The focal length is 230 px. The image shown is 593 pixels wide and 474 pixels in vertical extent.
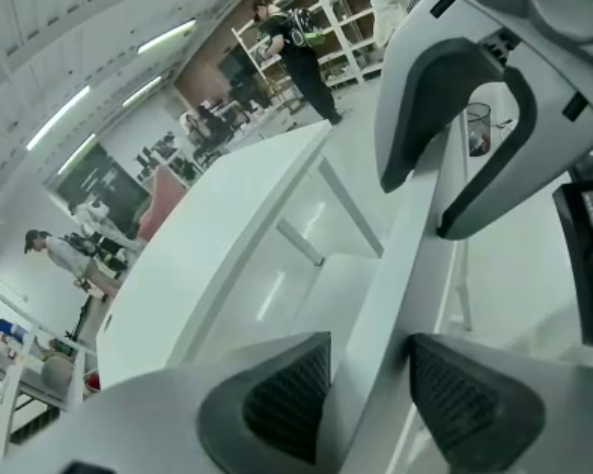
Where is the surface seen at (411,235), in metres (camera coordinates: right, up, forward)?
(0.053, 0.000, 0.095)

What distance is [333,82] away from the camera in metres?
3.49

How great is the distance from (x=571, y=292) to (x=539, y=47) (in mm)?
1078

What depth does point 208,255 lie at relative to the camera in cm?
43.9

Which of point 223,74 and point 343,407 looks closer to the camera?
point 343,407

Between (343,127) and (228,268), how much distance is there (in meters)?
2.51

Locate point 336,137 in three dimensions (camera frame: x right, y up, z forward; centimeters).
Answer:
(40.3, 110.5, 235.1)

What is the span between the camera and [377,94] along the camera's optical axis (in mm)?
2600

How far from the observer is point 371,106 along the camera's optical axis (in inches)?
95.01

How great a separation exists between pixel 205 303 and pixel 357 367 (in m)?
0.33

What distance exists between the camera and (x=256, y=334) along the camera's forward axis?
1.37 m

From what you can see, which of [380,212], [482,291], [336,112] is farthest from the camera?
[336,112]

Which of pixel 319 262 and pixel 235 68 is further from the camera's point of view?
pixel 235 68

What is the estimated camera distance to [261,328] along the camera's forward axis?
1375mm

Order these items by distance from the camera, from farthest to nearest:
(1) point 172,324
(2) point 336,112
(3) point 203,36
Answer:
1. (3) point 203,36
2. (2) point 336,112
3. (1) point 172,324

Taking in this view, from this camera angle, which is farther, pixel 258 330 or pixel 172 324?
pixel 258 330

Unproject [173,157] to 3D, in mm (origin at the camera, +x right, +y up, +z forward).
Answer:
(-2844, 1720, 4960)

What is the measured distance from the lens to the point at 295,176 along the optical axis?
489 mm

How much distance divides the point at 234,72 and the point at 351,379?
636.2 centimetres

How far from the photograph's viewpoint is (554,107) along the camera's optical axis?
39 mm

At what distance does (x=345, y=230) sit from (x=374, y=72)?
11.071ft

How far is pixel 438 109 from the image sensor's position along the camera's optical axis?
0.10 m

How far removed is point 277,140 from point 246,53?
5198 mm
